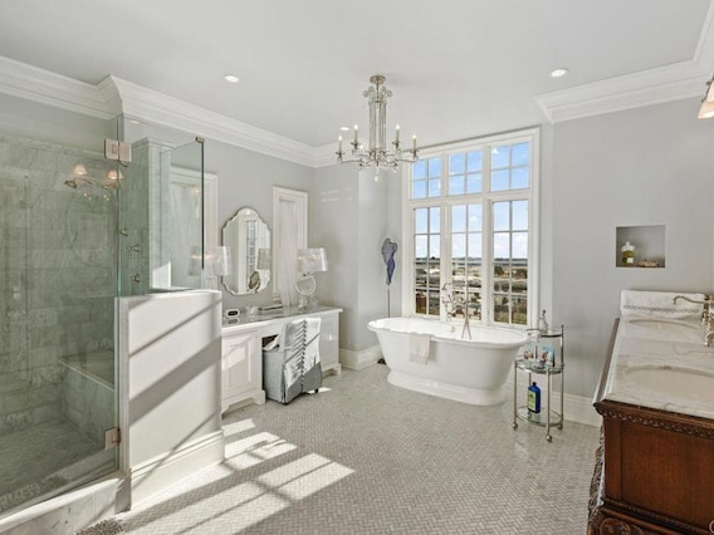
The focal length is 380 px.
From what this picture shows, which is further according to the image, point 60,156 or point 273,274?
point 273,274

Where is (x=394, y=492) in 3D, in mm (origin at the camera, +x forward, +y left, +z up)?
(2283, -227, -1366)

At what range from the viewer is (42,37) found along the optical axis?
2.49 metres

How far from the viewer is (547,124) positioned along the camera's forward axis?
3887 mm

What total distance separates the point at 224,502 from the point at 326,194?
3680 millimetres

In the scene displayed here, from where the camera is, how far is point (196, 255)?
2.68 metres

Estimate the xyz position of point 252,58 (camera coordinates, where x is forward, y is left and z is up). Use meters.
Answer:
(2.73, 0.75, 1.50)

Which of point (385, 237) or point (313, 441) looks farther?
point (385, 237)

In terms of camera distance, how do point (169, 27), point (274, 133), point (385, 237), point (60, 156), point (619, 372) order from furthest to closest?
point (385, 237) > point (274, 133) > point (60, 156) > point (169, 27) > point (619, 372)

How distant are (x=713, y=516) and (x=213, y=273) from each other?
12.5 feet

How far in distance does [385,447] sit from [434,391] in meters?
1.20

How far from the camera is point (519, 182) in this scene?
4.25 meters

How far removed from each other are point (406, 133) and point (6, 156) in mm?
3490

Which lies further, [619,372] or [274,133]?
[274,133]

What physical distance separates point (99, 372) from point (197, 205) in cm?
127

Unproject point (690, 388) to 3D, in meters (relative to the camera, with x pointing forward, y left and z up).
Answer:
(1.35, -1.23, -0.45)

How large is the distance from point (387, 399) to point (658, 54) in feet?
11.6

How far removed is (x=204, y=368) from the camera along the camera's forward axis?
103 inches

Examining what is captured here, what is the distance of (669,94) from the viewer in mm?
2844

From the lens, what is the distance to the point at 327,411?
3.52m

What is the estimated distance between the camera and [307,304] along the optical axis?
4713mm

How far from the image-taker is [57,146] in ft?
9.31

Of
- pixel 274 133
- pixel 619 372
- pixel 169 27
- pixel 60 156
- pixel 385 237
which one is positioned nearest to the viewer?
pixel 619 372
